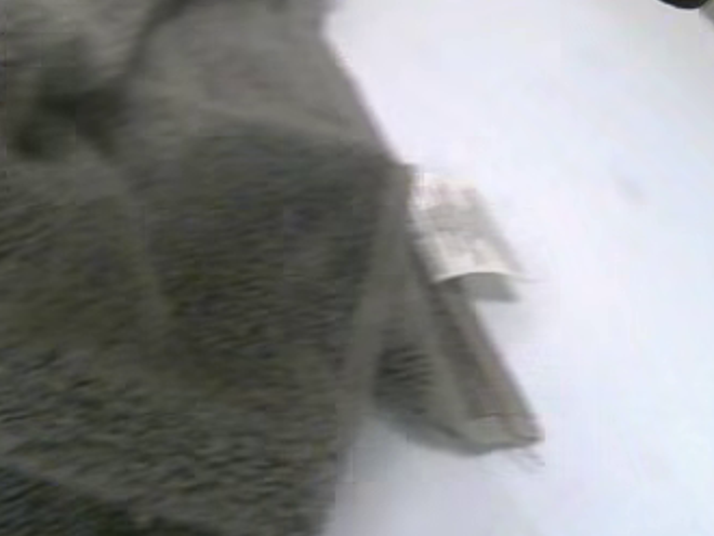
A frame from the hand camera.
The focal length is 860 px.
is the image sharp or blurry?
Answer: it's pretty blurry, so the fine details are hard to make out.
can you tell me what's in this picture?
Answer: a dark grey, fuzzy towel-like cloth with a small white tag on its edge is lying on a plain white surface.
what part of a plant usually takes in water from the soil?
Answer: the roots
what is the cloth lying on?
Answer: a white surface
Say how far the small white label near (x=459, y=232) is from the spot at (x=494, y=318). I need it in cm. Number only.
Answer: 3.6
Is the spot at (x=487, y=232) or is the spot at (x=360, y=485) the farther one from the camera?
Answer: spot at (x=487, y=232)
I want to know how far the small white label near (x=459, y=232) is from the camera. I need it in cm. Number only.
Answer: 33.4
